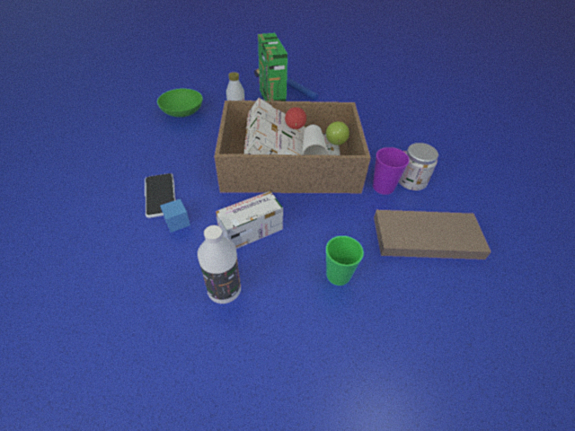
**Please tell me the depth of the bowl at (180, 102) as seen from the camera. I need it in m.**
Maybe 1.218 m.

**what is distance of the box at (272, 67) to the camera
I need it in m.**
It's roughly 1.087 m from the lens.

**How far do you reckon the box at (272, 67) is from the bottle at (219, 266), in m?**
About 0.719 m apart.

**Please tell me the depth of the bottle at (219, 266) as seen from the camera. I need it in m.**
0.625 m.

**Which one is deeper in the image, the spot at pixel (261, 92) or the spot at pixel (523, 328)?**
Looks like the spot at pixel (261, 92).

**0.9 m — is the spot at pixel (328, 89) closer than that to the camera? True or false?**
False

